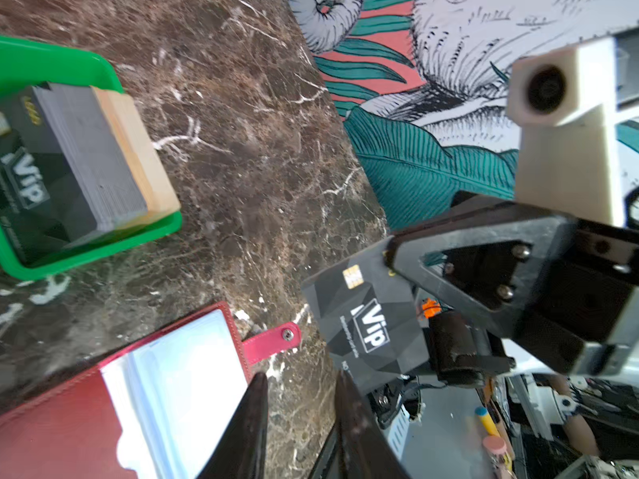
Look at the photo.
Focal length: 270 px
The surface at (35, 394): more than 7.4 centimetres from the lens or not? yes
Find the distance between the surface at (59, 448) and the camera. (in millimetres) 136 millimetres
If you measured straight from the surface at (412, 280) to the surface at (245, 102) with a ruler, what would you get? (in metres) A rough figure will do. 0.32 metres
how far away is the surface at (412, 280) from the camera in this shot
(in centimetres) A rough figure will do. 14 centimetres
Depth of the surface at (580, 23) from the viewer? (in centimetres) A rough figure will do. 45 centimetres
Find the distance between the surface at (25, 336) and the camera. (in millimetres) 142 millimetres
